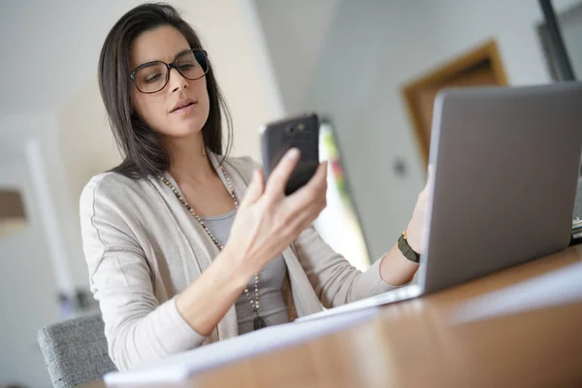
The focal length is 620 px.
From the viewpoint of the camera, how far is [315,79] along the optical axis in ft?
17.0

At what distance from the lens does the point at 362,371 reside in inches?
19.1

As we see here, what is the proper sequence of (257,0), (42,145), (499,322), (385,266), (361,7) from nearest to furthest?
(499,322) → (385,266) → (257,0) → (361,7) → (42,145)

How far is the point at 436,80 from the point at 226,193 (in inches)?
156

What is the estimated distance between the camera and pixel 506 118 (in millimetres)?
792

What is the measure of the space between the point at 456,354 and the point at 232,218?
924mm

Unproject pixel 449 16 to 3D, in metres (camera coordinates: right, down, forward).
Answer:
(1.22, -1.36, 4.71)

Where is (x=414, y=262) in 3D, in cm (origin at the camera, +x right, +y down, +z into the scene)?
(23, 13, 114)

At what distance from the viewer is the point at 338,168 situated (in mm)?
5738

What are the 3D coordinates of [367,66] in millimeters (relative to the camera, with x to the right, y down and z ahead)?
(669, -1121, 5406)

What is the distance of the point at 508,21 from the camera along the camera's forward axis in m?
4.29

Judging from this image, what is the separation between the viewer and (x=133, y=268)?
107 centimetres

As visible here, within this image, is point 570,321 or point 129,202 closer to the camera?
point 570,321

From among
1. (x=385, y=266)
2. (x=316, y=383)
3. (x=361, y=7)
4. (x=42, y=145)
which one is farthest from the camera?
(x=42, y=145)

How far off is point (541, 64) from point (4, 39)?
3.69 metres

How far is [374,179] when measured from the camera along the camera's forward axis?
561cm

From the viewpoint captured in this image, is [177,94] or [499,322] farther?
[177,94]

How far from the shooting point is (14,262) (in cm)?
687

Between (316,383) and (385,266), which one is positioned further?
(385,266)

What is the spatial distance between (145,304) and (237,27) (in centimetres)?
341

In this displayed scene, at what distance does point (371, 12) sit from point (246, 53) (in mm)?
1520

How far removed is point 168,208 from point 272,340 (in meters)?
0.62

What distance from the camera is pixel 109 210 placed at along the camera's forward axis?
1163mm
